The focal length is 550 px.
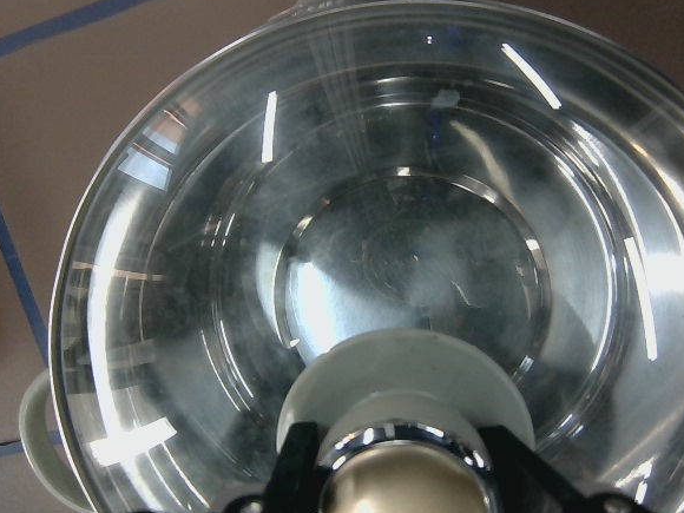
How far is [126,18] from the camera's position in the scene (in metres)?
0.302

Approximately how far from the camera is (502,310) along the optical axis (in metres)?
0.269

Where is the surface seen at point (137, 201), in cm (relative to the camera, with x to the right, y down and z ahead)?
(-7.0, -1.9, 18.9)

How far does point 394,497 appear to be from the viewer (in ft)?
0.368

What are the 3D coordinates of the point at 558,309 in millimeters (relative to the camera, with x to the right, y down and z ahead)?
(104, 26, 260)

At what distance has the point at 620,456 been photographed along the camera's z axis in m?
0.220

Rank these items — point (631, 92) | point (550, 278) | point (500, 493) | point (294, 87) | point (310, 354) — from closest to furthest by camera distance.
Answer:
point (500, 493)
point (631, 92)
point (294, 87)
point (550, 278)
point (310, 354)

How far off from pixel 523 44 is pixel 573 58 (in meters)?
0.016

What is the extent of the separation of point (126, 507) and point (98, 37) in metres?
0.245

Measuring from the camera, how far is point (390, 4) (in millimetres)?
162

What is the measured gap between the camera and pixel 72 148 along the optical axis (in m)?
0.322

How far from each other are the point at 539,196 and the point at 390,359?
140 mm

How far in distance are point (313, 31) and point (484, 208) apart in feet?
0.428

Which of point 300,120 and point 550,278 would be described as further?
point 550,278

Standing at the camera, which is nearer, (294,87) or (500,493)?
(500,493)

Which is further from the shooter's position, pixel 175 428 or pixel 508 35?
pixel 175 428

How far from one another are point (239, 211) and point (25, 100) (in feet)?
0.591

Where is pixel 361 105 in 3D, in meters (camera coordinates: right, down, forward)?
(0.007, -0.057, 0.204)

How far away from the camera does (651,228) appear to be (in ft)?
0.659

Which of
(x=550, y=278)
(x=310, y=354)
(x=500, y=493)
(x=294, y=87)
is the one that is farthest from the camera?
(x=310, y=354)

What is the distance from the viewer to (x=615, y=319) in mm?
241

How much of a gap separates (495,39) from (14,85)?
0.932 feet

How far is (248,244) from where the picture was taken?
0.249 meters
